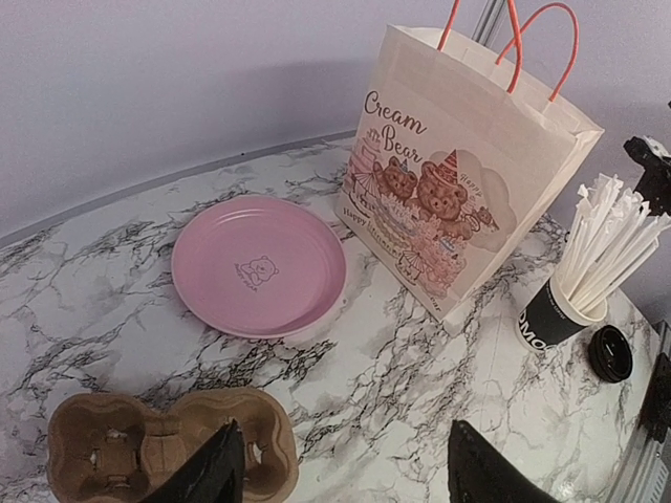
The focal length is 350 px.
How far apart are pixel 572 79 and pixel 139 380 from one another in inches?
34.78

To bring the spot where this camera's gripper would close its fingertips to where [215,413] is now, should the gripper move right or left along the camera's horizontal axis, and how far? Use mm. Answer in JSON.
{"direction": "left", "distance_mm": 107}

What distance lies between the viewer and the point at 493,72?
0.334 m

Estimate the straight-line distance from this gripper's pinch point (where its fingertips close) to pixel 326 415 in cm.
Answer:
24.6

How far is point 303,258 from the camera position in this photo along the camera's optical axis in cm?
42.5

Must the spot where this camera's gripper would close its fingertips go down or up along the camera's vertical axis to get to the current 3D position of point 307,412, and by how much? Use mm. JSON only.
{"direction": "down", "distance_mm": 94}

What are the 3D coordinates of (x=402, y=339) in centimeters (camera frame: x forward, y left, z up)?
(39.2, -6.8, -9.1)

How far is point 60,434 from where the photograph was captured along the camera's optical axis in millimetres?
204

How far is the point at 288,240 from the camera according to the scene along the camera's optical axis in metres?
0.436

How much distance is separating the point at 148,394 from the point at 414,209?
0.332 meters

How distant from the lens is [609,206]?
0.308 metres

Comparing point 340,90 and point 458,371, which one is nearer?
point 458,371

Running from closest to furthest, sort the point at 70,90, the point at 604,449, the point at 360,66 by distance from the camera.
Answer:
the point at 70,90 < the point at 604,449 < the point at 360,66

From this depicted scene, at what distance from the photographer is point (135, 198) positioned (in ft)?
1.412

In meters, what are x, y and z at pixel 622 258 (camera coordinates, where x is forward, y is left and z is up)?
(0.320, -0.323, 0.001)

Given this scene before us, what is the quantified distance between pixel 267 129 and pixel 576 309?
0.521m

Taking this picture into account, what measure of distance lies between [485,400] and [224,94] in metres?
0.530

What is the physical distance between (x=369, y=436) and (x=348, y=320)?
132 millimetres

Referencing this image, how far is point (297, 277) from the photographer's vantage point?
40.7cm

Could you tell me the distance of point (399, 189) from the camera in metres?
0.379

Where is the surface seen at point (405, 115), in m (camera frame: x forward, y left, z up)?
(0.325, -0.062, 0.140)

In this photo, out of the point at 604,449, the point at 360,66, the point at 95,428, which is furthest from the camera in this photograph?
the point at 360,66

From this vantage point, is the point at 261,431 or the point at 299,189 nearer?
the point at 261,431

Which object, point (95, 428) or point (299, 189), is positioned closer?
point (95, 428)

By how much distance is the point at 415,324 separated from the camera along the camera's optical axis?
0.409 meters

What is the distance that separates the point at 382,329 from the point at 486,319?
0.153 meters

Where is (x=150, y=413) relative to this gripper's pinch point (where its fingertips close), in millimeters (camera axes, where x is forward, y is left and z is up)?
(150, 158, -74)
